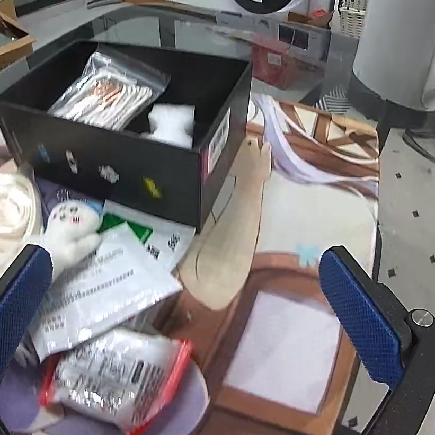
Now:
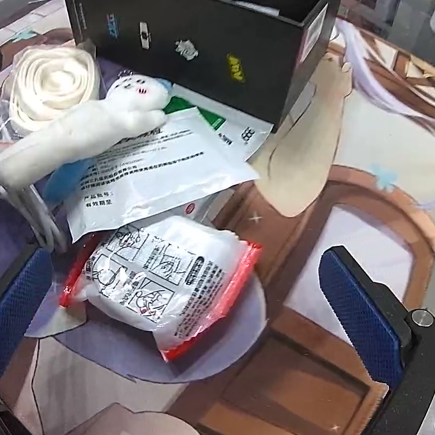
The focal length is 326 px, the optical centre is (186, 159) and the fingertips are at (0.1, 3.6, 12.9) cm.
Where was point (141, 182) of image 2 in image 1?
[85, 305]
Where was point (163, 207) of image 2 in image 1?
[104, 326]
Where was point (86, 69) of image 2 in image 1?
[27, 195]
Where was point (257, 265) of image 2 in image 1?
[194, 355]
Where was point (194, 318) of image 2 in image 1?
[145, 406]
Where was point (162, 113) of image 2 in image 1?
[96, 235]
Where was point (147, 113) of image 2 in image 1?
[83, 240]
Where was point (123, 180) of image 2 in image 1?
[71, 305]
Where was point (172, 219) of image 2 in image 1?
[115, 332]
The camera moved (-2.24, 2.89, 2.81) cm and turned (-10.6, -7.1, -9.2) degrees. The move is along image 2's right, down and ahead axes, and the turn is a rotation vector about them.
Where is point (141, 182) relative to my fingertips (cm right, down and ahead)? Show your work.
In image 1: (85, 305)
Lens distortion: too large to triangulate
Depth by eye ≈ 14.3 cm
Right of the camera = (x − centre x) × depth / focal length = (141 − 186) × 14.3 / 326 = -2.0 cm
Down from the camera = (y − centre y) × depth / focal length = (182 − 159) × 14.3 / 326 = 1.0 cm
From the fingertips = (right, down, depth) − fingertips = (-2.0, 1.0, 14.3) − (0.1, 3.6, 12.9) = (-2.1, -2.6, 1.4) cm
Would the fingertips close on that exact spot? no
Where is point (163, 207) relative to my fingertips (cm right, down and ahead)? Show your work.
In image 1: (104, 326)
Lens distortion: too large to triangulate
Depth by eye ≈ 13.1 cm
Right of the camera = (x − centre x) × depth / focal length = (163 − 186) × 13.1 / 326 = -0.9 cm
Down from the camera = (y − centre y) × depth / focal length = (207 − 159) × 13.1 / 326 = 1.9 cm
From the fingertips = (right, down, depth) − fingertips = (-0.9, 1.9, 13.1) − (0.1, 3.6, 12.9) = (-1.0, -1.7, 0.2) cm
Would the fingertips close on that exact spot? maybe
